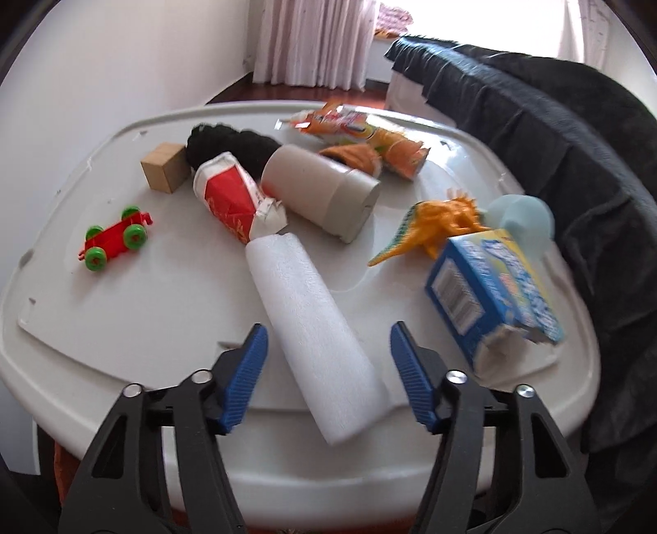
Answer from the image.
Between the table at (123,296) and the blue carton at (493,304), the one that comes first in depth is the blue carton.
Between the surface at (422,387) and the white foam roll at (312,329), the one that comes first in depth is the surface at (422,387).
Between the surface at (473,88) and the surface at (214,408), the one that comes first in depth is the surface at (214,408).
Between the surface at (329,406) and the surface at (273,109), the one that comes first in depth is the surface at (329,406).
